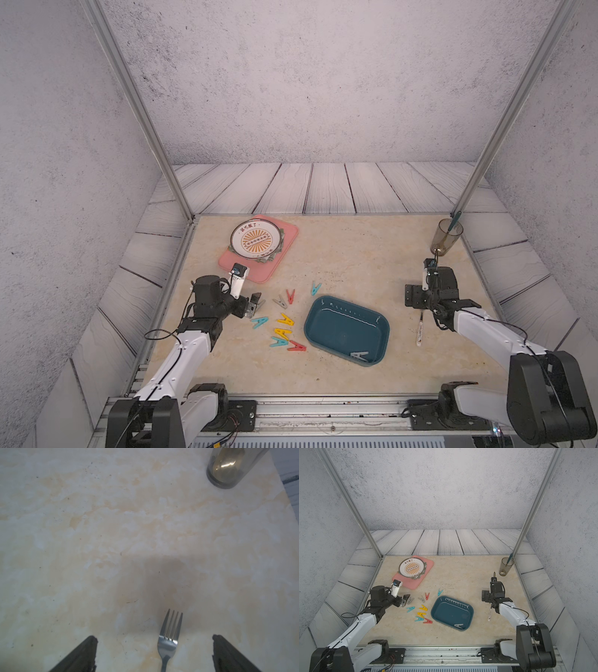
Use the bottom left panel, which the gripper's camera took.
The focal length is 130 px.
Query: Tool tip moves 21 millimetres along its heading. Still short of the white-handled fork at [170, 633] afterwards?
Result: yes
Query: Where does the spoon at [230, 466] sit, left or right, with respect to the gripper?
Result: Right!
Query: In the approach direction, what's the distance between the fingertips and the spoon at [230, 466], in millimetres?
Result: Something like 160 millimetres.
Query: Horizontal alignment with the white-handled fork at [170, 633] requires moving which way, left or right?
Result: I'd say right.
